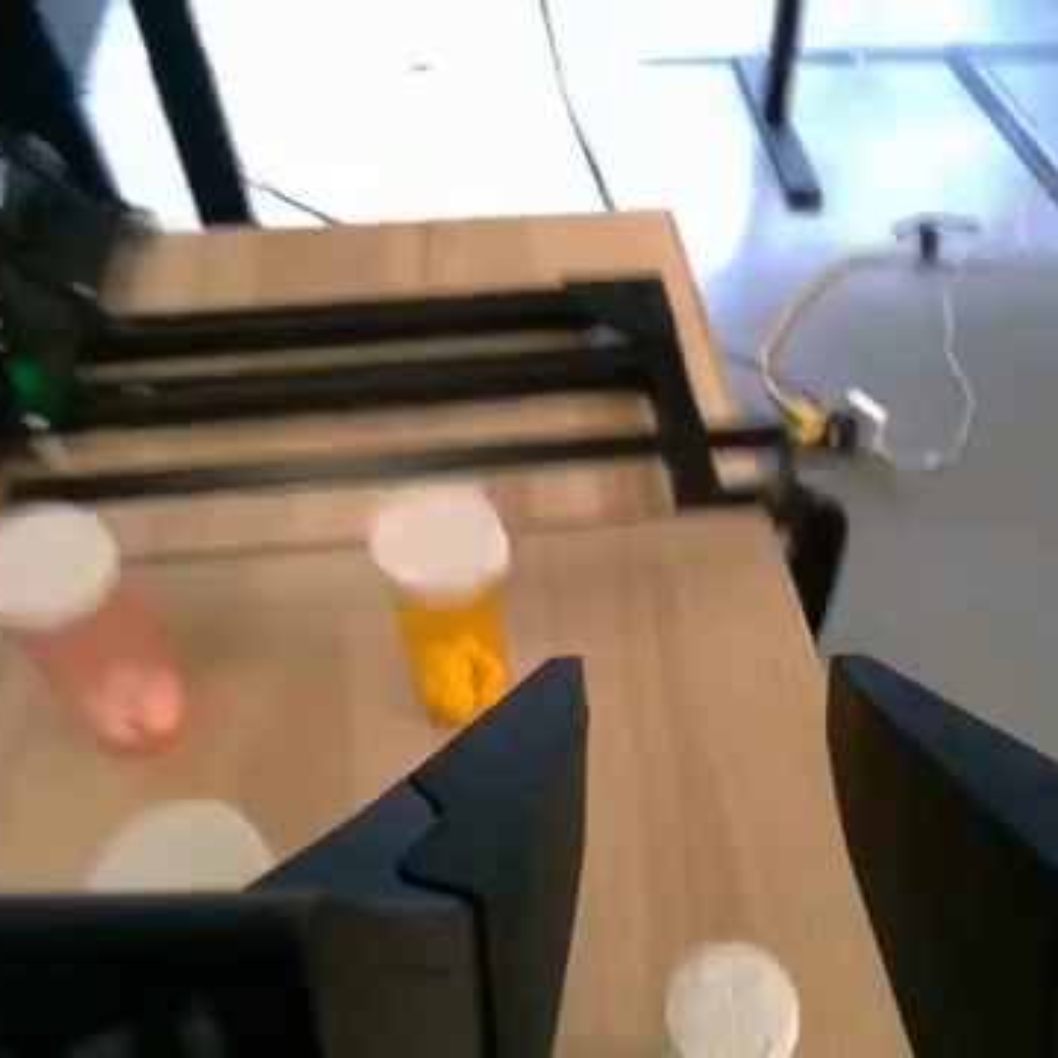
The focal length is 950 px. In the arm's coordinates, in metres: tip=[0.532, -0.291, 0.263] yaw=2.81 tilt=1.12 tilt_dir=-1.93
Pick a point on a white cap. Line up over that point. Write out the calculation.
White cap: pixel (36, 556)
Spot straight below the gripper: (652, 1008)
Gap right in the picture ≈ -0.123 m
Gap up in the picture ≈ 0.060 m
Picture right, in the arm's axes = (cos(yaw), sin(yaw)) = (cos(2.81), sin(2.81)) = (-0.946, 0.326)
Picture up, in the arm's axes = (-sin(yaw), cos(yaw)) = (-0.326, -0.946)
Move = gap right × picture right + gap up × picture up = -0.123 × (-0.946, 0.326) + 0.060 × (-0.326, -0.946) = (0.097, -0.097) m
Goal = tip + move = (0.532, -0.291) + (0.097, -0.097) = (0.629, -0.388) m
Distance to move = √(0.097² + (-0.097)²) = 0.137 m
Lined up to begin with (within 0.02 m)? 0.137 ≥ 0.02, so no
